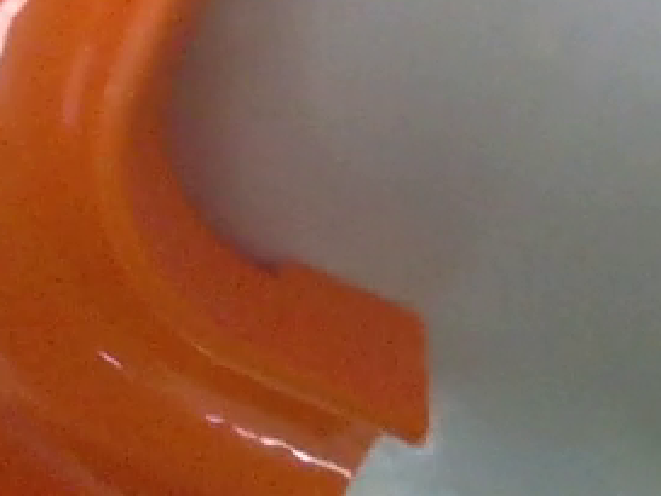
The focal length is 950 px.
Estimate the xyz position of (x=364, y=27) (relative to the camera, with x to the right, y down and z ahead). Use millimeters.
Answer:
(3, -20, 83)

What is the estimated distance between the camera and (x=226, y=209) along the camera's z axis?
0.091m

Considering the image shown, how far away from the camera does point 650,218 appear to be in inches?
3.52

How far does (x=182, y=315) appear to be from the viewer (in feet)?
0.257

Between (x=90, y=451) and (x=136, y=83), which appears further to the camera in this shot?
(x=90, y=451)

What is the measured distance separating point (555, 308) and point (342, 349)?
0.022 m

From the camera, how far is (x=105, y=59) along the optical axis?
70 mm

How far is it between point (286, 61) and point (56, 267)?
1.07 inches

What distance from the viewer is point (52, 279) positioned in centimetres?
8.3

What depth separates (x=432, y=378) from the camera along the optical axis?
3.86 inches

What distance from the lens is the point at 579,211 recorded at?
0.090m

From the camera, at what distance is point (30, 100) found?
73mm

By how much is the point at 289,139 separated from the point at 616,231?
3.2cm

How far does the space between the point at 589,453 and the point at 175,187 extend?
0.165 feet

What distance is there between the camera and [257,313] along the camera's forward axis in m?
0.085

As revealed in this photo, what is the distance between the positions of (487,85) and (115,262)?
3.6 centimetres

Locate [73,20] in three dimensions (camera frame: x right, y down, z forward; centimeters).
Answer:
(-1.9, -1.7, 7.0)

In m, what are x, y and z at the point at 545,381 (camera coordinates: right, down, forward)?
(0.022, 0.013, 0.097)
